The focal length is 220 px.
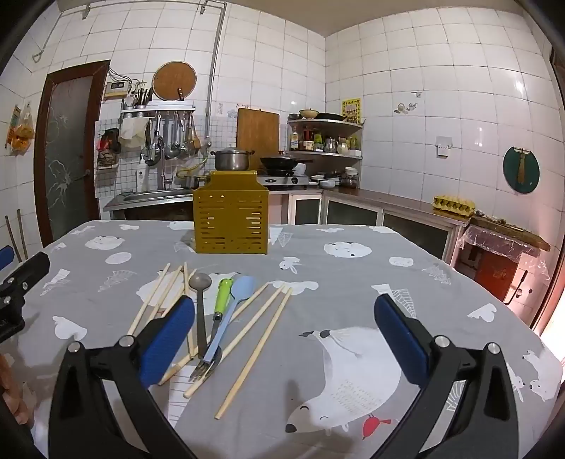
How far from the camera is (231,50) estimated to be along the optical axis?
1444mm

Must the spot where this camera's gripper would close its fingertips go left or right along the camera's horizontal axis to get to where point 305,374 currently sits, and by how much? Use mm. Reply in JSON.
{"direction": "right", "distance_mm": 20}

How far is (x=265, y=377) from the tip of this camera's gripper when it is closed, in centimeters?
10.8

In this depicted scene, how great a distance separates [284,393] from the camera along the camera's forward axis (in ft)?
0.50

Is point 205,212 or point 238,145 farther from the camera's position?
point 238,145

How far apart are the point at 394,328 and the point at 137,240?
0.56 meters

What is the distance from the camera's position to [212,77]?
1.44 metres

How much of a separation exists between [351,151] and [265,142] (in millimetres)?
832

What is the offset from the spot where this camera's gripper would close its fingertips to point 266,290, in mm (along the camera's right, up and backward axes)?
(-27, -52, -189)

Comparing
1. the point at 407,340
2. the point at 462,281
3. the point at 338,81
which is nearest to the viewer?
the point at 407,340

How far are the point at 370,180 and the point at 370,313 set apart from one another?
1.95m

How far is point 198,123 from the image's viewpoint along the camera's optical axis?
60.13 inches

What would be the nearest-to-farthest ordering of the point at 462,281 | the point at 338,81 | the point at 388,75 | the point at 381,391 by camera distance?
the point at 381,391 < the point at 462,281 < the point at 388,75 < the point at 338,81

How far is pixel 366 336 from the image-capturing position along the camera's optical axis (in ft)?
0.73

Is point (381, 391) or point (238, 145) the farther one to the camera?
point (238, 145)

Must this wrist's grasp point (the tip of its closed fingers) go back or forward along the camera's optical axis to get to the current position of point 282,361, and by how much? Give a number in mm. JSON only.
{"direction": "forward", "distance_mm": 61}

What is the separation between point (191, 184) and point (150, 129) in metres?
0.57

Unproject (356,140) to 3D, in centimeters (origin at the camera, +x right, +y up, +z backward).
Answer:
(71.8, 89.3, -191.7)

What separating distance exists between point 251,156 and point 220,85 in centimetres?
73.0

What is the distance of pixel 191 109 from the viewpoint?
1393 millimetres

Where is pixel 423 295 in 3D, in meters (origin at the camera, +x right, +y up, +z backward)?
(0.232, -0.105, -0.297)

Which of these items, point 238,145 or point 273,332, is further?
point 238,145

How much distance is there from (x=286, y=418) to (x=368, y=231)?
1.907ft

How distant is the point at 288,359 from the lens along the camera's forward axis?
19.3cm

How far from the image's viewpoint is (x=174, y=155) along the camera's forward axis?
1.41 meters

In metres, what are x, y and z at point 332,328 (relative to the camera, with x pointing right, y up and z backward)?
(0.059, -0.117, -0.241)

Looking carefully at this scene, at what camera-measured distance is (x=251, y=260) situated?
414 mm
